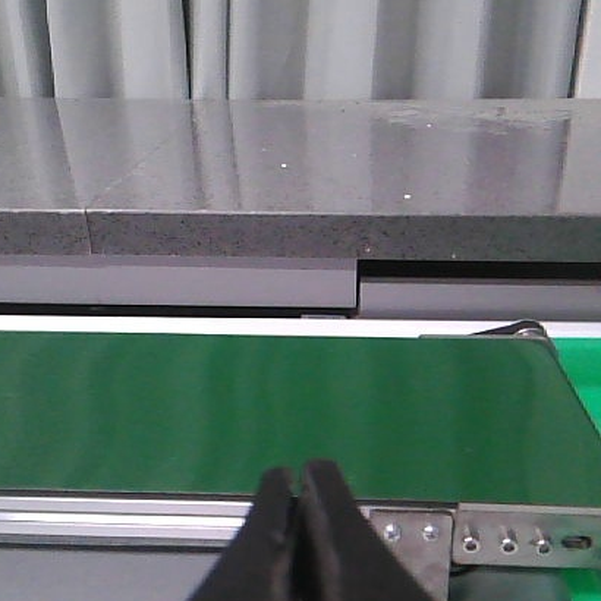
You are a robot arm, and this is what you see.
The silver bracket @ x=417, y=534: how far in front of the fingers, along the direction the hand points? approx. 6.0 in
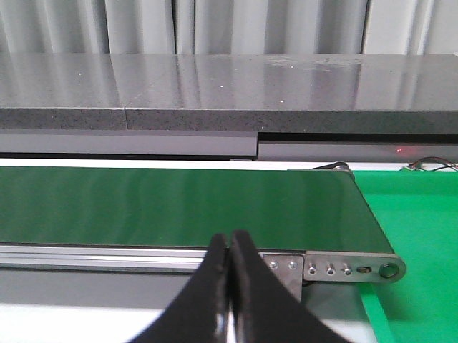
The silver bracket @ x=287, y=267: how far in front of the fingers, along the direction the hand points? approx. 6.0 in
